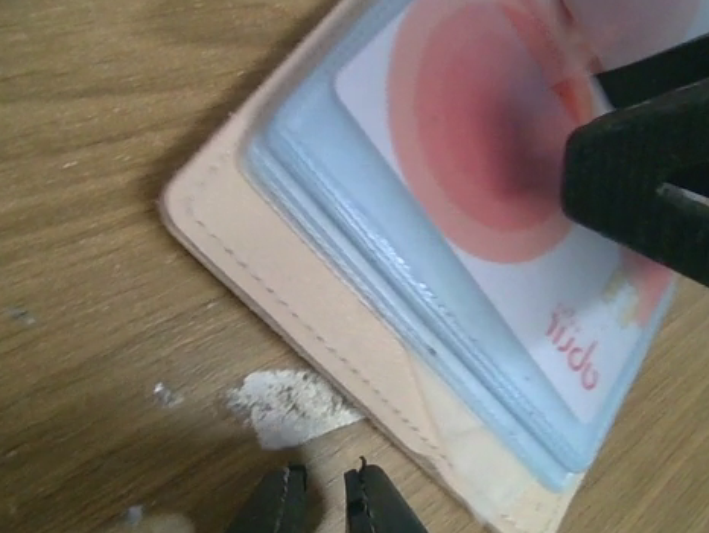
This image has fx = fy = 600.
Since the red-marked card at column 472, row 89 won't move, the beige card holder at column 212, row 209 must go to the right in the image to meet it.
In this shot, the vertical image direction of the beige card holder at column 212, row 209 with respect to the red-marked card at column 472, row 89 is down.
